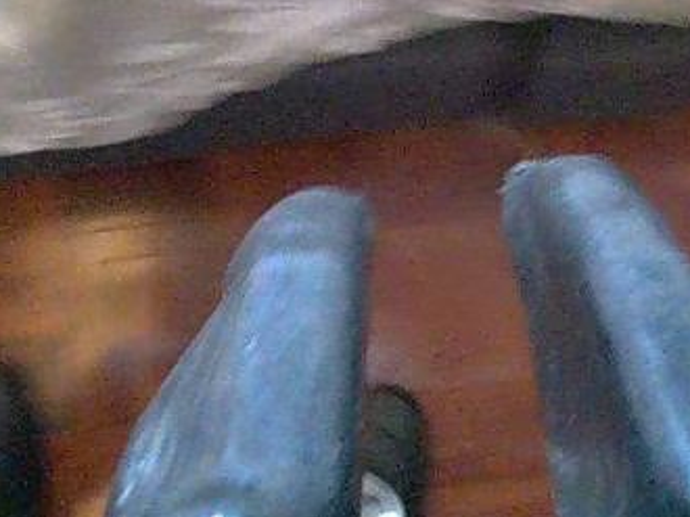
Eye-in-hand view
(1) The point at (x=251, y=5) vs the point at (x=283, y=260), which is nearer the lens?
Solution: point at (x=283, y=260)
(2) how far is it the point at (x=628, y=321) to the point at (x=24, y=40)
Use mm. Leave out the unit.
Solution: 341
(3) Give the depth of the point at (x=176, y=386) relative to the camera. Use mm. Leave out the unit.
Solution: 67
